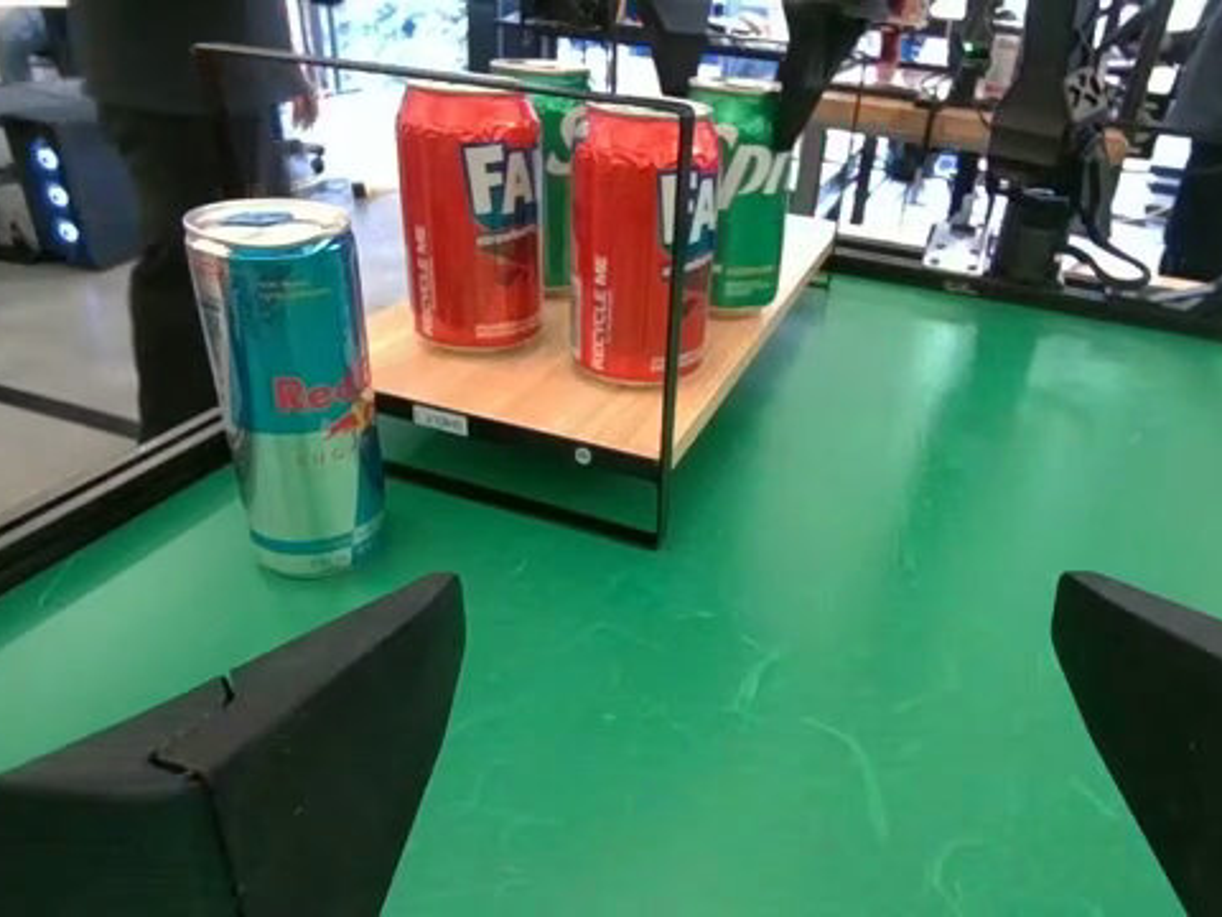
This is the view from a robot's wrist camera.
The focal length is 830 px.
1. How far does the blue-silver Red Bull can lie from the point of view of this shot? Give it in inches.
11.3
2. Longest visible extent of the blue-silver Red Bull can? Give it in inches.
5.6
